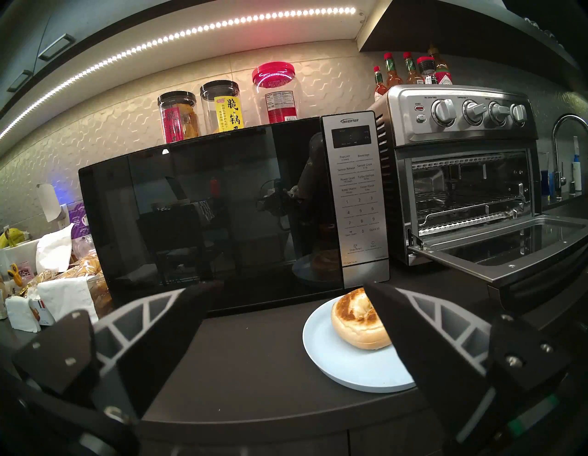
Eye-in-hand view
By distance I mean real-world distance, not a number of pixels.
As the crow flies, the point at (343, 128) to the point at (99, 203) is 0.43 metres.
The estimated distance from the point at (135, 237) to the point at (510, 228) is 0.72 metres.
In this image, the depth of the point at (510, 228) is roughly 0.39 metres.
The point at (411, 195) and the point at (134, 32) are 0.73 metres apart.
The range from the camera to the point at (134, 32) is 0.41 metres.
The point at (85, 289) lies at roughly 0.34 metres from the camera.
